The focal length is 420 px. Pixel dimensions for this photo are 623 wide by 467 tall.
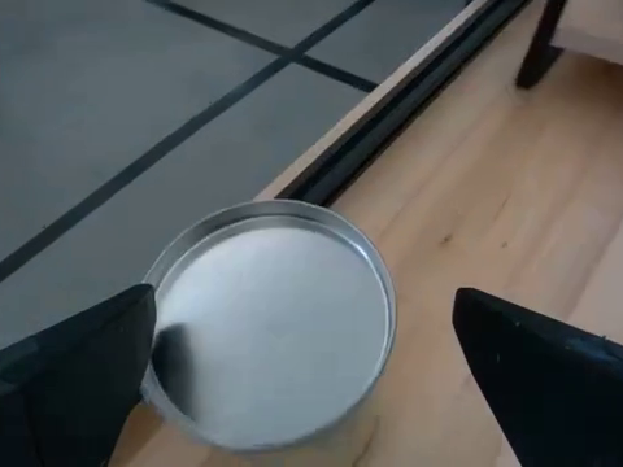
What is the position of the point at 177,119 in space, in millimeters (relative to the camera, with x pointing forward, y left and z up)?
(1626, 533, 450)

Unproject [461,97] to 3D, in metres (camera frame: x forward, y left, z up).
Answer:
(0.299, -0.103, 0.094)

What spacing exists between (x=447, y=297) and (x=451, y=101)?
0.152m

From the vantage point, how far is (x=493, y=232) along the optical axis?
23.3 centimetres

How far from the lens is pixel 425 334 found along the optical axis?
0.201 m

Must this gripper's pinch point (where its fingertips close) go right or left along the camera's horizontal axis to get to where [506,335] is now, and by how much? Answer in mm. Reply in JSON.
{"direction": "right", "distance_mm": 40}

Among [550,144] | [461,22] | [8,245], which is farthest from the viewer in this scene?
[8,245]

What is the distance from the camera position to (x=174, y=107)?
167.7 centimetres

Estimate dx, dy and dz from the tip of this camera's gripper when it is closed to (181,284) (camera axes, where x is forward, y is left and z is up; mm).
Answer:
(2, 36, 6)

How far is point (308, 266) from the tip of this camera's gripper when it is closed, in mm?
12

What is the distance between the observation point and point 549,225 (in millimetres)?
235

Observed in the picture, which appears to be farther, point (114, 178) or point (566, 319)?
point (114, 178)

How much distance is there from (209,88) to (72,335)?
1.825 metres

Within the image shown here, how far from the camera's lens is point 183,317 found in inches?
4.12

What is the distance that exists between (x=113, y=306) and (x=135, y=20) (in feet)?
8.134

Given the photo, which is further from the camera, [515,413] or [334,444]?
[334,444]

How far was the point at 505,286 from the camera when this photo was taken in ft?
0.704

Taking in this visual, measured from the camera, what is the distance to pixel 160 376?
9.6cm

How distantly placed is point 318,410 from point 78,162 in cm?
168.5

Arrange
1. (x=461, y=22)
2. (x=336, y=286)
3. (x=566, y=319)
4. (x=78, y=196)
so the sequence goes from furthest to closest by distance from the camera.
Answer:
(x=78, y=196)
(x=461, y=22)
(x=566, y=319)
(x=336, y=286)

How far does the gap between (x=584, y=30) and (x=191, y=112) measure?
1.567m

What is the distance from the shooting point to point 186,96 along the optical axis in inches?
67.56

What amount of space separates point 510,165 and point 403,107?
2.88 inches

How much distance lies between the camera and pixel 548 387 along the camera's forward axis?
8.0 cm

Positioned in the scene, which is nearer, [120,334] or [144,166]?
[120,334]

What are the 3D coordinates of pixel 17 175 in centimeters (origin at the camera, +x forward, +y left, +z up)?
(146.6, 109.2, 21.5)

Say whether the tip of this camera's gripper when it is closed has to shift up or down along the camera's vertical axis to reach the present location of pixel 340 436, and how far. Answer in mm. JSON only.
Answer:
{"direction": "down", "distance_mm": 65}
